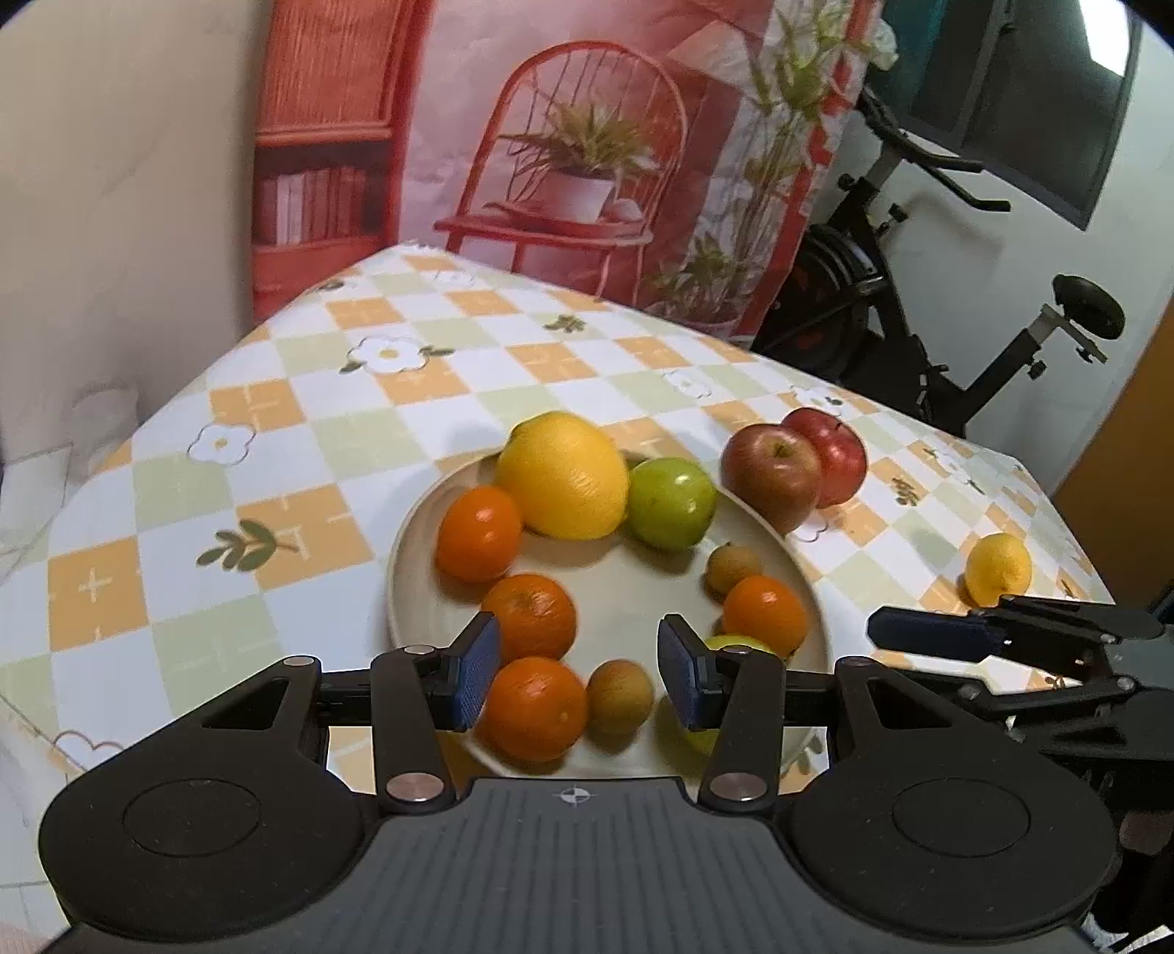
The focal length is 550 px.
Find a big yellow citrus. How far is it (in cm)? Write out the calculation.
Location: (566, 478)
Endpoints: (496, 467), (629, 484)
Span in pixels = √((629 - 496)² + (484 - 467)²) = 134 px
Physical span ≈ 6.2 cm
Distance from the camera = focal length · physical span / span in pixels = 550 · 6.2 / 134 = 25.4 cm
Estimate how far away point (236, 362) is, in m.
0.315
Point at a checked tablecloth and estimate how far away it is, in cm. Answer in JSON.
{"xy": [243, 478], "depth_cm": 24.7}
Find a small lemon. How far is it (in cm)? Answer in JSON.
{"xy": [999, 566], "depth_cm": 29.6}
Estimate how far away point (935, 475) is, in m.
0.468
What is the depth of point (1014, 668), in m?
0.279
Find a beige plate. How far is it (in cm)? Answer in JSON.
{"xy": [412, 558], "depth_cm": 21.9}
